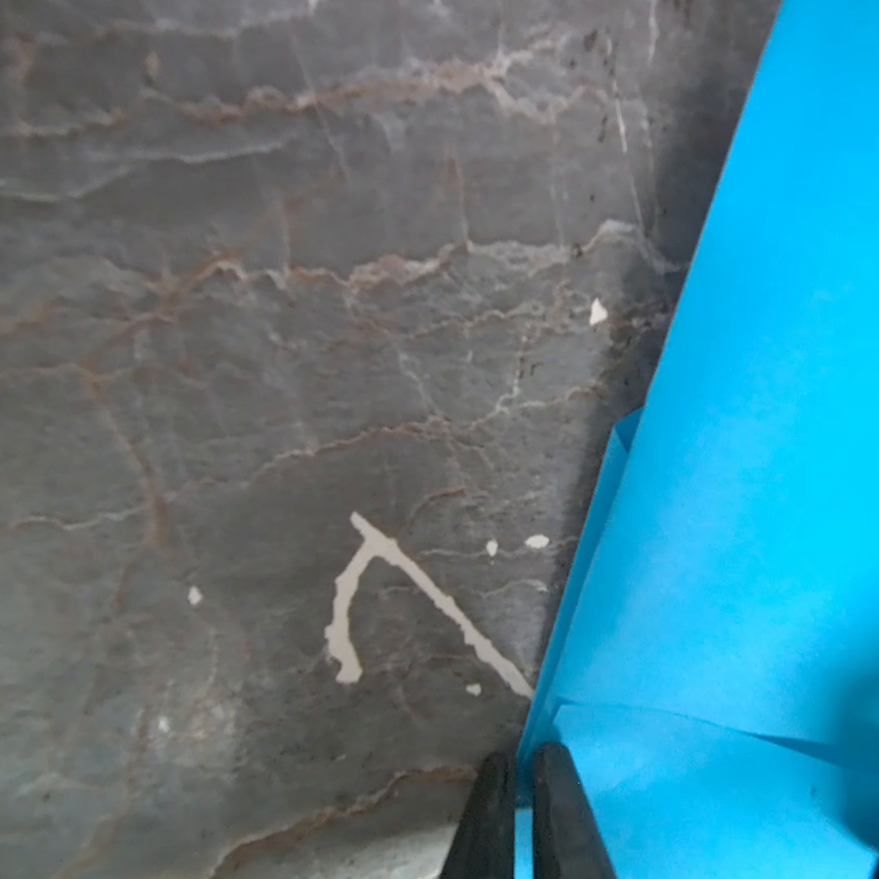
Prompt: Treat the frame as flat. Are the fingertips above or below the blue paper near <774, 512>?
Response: below

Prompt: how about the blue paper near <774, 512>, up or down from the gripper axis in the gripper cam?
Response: up

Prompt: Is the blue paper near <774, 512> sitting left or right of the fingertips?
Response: right

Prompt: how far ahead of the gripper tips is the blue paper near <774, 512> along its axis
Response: 1.6cm

